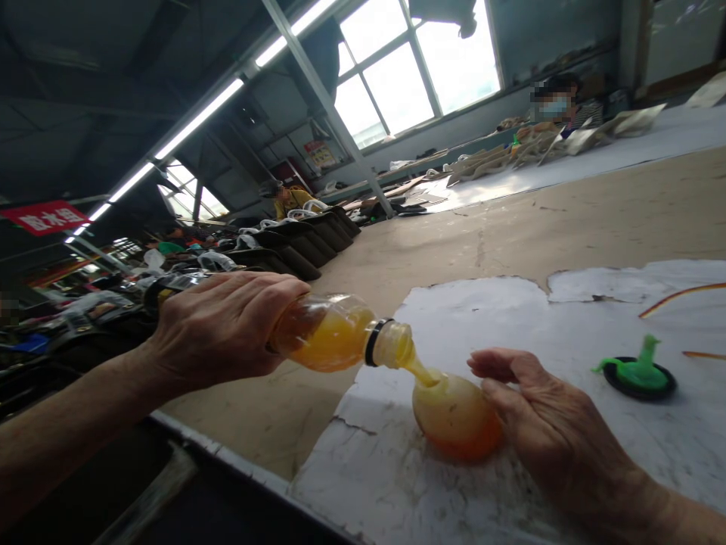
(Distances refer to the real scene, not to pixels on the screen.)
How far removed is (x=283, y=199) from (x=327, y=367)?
2.483 metres

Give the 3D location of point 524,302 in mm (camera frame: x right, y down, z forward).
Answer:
(218, 54, 309)

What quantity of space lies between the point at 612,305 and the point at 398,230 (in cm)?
65.1

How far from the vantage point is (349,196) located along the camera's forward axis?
4547 mm

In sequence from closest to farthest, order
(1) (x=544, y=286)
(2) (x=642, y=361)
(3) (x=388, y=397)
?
(2) (x=642, y=361) < (3) (x=388, y=397) < (1) (x=544, y=286)

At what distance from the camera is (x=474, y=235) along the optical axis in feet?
1.872

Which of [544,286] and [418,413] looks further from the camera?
[544,286]

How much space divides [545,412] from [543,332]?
0.162 m

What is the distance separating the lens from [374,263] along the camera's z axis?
26.26 inches

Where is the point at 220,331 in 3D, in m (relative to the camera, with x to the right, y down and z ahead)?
(-0.081, 0.044, 0.146)

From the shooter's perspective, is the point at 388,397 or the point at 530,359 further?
the point at 388,397

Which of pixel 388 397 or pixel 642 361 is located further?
pixel 388 397

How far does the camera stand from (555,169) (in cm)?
83.6

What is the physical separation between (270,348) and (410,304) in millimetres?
285

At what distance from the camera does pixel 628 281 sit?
0.268 meters

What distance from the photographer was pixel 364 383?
0.965 ft

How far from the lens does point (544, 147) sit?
1.086 meters

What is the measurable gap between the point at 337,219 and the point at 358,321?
788 mm

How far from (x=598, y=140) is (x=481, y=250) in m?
0.925

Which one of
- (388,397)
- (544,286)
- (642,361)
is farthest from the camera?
(544,286)

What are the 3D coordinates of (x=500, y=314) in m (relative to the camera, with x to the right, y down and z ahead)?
(0.184, 0.075, 0.309)

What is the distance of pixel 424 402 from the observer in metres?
0.174

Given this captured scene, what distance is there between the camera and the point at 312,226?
31.50 inches
